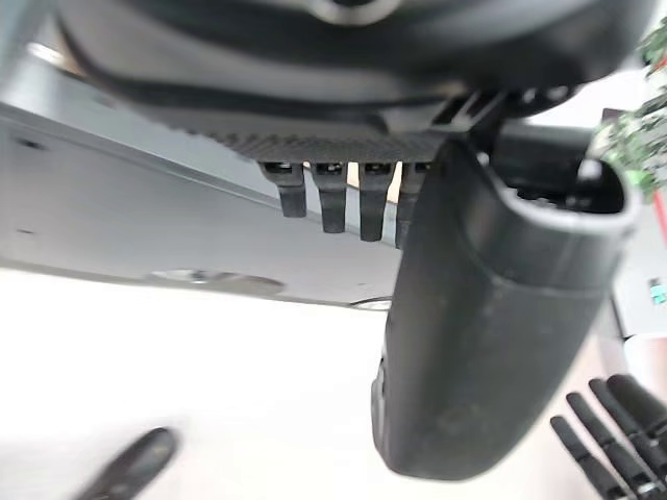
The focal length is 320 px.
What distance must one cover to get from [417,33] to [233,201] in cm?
20.3

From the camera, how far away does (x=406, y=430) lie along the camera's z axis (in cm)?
7.5

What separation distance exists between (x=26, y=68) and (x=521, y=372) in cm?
24.8

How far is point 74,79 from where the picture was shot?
6.57 inches

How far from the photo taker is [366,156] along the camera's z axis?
7.7 cm

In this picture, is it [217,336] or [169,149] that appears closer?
[169,149]

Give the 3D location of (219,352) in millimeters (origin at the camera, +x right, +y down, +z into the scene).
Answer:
(-248, 174, 602)

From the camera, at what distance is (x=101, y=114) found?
170 millimetres

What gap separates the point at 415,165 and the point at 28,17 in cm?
22.2

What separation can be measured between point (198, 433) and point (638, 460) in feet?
1.942

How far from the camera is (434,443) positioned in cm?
7.2

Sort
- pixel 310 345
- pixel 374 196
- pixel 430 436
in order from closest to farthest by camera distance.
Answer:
pixel 430 436, pixel 374 196, pixel 310 345

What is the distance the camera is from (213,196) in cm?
21.6

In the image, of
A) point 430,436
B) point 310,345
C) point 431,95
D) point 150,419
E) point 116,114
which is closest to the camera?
point 431,95

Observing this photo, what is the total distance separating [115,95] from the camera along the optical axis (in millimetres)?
52

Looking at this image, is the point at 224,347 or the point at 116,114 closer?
the point at 116,114

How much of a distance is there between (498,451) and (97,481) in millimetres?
610

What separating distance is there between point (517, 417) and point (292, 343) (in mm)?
688

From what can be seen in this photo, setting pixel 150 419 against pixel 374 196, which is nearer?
pixel 374 196

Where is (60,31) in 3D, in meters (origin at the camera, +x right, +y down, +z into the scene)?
(-0.042, -0.034, 0.045)

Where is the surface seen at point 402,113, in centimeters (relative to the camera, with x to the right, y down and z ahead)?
(0.9, -2.5, 5.3)

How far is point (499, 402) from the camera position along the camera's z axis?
0.203 feet

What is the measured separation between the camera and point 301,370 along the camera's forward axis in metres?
0.714
